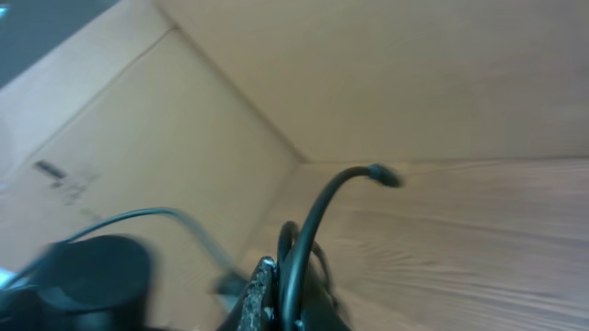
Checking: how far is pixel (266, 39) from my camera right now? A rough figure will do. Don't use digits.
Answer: Seventy-three centimetres.
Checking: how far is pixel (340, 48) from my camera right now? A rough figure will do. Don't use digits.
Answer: Sixty-two centimetres.
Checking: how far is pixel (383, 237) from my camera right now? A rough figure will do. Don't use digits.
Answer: Seventy-one centimetres.
